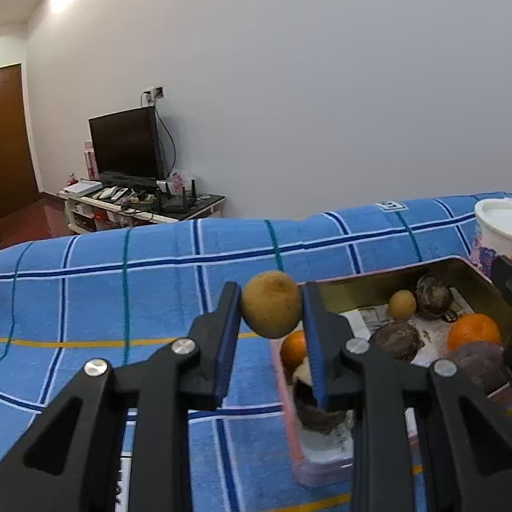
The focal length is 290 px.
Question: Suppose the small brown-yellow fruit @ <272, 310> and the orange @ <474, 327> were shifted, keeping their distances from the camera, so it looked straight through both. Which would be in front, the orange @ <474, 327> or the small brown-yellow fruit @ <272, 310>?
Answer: the small brown-yellow fruit

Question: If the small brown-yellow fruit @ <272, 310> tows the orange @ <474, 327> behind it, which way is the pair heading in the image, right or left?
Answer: left

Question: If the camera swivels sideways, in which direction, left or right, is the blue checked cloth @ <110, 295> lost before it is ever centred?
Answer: right

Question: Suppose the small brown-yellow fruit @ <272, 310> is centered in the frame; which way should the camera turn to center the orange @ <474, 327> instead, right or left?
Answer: right

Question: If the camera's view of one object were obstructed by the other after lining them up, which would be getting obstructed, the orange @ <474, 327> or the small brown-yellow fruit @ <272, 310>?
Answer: the orange

